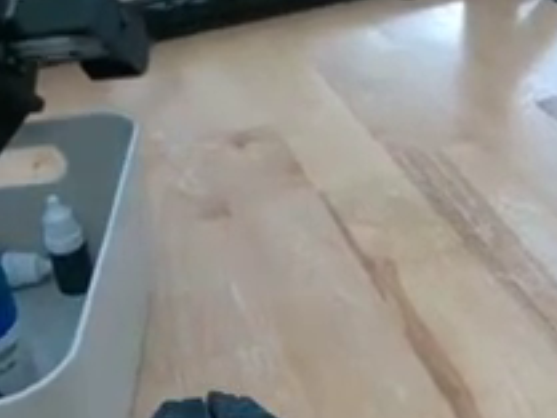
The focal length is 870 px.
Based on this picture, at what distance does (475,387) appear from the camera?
0.33 m

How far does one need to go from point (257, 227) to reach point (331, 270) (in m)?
0.06

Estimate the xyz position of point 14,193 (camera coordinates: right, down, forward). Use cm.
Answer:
(-11.9, -0.8, 37.8)

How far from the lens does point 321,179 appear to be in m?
0.48

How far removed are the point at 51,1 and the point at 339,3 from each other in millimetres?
456

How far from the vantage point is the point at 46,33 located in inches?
12.19

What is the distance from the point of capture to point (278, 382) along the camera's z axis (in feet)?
1.12

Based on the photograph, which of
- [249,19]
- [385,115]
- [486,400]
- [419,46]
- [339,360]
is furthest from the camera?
[249,19]

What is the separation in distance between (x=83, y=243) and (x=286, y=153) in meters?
0.17

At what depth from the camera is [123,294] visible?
31.9cm

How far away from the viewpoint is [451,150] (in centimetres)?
49.8

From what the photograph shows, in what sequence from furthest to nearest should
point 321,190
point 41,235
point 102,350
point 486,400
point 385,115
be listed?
point 385,115, point 321,190, point 41,235, point 486,400, point 102,350

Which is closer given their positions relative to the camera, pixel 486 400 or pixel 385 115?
pixel 486 400

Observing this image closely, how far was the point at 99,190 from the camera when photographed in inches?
14.94

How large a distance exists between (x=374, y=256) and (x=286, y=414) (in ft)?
0.36

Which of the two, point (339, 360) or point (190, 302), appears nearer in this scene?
point (339, 360)

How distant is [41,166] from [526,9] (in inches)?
16.22

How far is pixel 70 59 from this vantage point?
1.128 ft

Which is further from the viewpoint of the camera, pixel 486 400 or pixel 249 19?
pixel 249 19

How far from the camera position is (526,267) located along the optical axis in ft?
1.30

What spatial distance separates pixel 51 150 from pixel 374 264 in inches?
6.27

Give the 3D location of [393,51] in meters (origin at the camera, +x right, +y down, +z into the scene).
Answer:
(0.076, -0.108, 0.631)

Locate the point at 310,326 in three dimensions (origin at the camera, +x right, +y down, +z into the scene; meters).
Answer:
(0.012, 0.050, 0.372)
